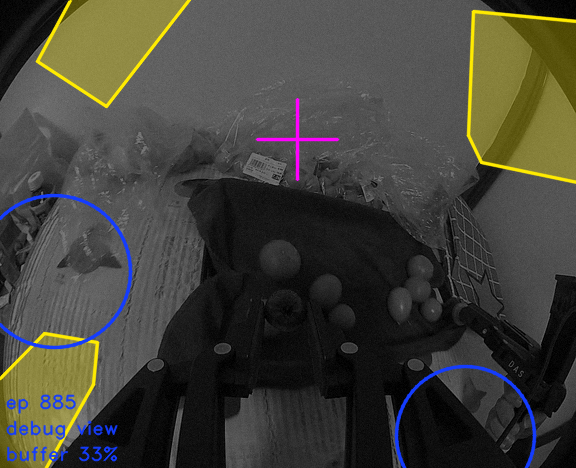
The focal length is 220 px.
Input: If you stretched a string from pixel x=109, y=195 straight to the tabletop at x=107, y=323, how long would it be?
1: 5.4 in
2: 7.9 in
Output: 1
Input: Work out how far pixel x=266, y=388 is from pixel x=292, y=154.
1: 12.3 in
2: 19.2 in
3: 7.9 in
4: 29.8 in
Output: 1
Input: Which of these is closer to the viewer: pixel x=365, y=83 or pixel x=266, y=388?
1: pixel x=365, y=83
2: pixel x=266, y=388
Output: 2
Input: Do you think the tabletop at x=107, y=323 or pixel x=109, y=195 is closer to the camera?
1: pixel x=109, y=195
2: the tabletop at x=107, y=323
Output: 2
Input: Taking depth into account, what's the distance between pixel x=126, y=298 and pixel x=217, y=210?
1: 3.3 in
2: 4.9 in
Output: 2
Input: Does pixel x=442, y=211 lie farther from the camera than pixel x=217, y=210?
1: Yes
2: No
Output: 1
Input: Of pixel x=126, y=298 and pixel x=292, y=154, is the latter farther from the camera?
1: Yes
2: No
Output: 1
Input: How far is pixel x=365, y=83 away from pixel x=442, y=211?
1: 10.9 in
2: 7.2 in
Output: 1
